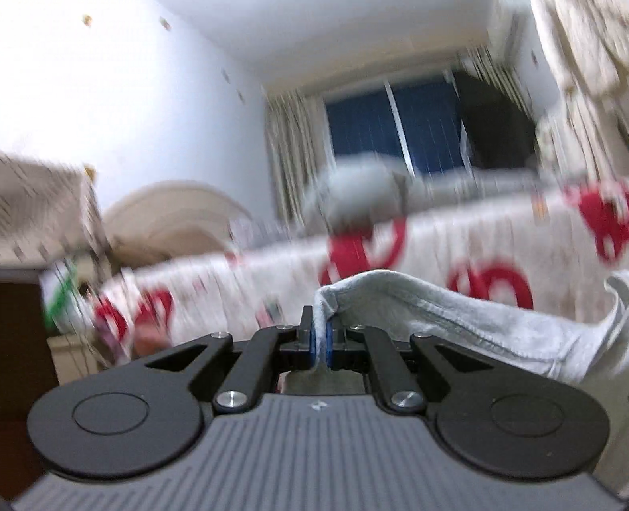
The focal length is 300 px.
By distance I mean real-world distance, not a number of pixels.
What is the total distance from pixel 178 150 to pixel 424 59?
7.679ft

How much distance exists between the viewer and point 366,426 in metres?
0.055

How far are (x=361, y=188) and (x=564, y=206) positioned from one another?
50.2cm

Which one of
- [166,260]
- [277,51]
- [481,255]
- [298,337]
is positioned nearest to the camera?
[298,337]

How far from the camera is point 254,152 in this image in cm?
246.7

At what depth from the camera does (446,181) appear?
791mm

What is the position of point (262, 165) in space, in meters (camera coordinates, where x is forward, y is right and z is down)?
(2.557, -0.463, -0.793)

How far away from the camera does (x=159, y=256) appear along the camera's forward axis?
3.277 feet

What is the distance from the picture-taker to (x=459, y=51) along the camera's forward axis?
2.118m

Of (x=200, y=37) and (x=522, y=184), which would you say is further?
(x=200, y=37)

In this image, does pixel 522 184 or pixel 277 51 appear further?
pixel 277 51

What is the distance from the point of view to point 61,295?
0.615 m

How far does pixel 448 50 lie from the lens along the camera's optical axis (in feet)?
6.966

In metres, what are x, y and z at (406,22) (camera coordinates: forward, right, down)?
(2.027, 0.846, -2.121)

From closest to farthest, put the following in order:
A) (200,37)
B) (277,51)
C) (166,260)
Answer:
(166,260)
(200,37)
(277,51)

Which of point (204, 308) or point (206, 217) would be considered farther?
point (206, 217)

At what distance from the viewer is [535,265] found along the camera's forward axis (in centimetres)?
50.2

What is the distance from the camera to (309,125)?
2.673 m

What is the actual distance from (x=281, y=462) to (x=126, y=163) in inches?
64.92

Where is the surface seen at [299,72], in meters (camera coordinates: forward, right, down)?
(2.641, -0.151, -1.847)

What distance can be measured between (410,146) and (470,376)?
2.717 metres

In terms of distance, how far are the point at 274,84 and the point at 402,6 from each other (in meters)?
1.534

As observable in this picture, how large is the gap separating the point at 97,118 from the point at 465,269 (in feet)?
5.487
